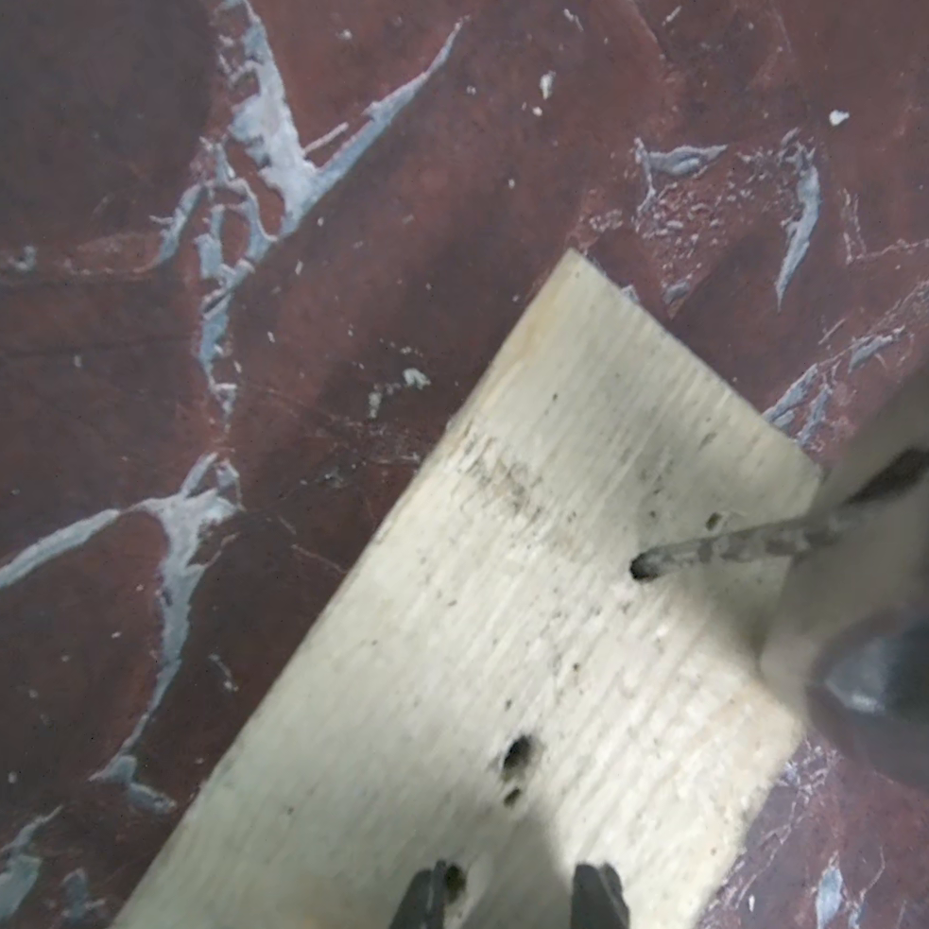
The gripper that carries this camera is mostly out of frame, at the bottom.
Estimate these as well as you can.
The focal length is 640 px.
Reaching the wooden board seen at (485, 704) means the fingers travel 0.3 cm to the left, 2.1 cm up and 1.5 cm forward.
